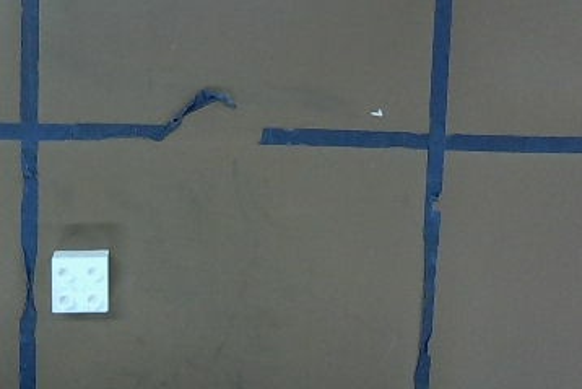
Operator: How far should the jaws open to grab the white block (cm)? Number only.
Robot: 3
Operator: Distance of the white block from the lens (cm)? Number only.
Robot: 43
